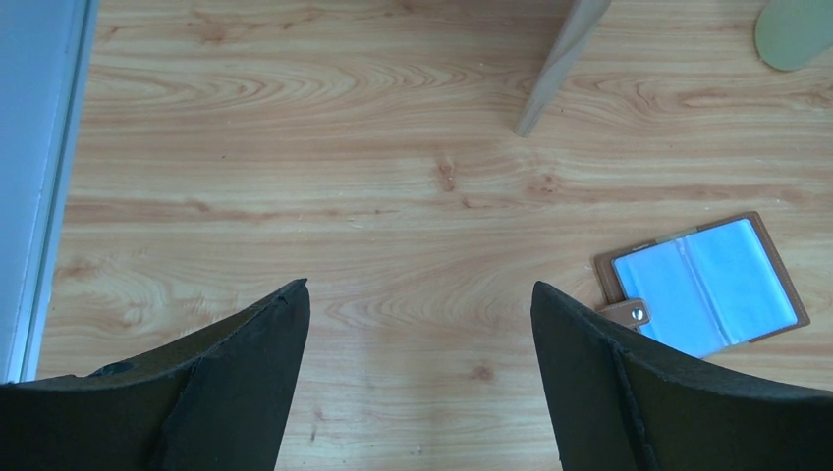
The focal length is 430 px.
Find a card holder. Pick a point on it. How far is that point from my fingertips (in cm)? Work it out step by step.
Where the fingertips would meet: at (420, 289), depth: about 14.9 cm
Card holder: at (706, 277), depth: about 35.3 cm
Ahead = object depth - fingertip depth = 35.3 - 14.9 = 20.4 cm
Right of the fingertips: about 23.8 cm
Down from the fingertips: about 1.4 cm
Distance = sqrt(ahead^2 + right^2 + down^2) = sqrt(20.4^2 + 23.8^2 + 1.4^2) = 31.4 cm
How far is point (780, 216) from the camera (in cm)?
37.8
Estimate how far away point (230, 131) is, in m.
0.374
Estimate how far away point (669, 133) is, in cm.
39.1
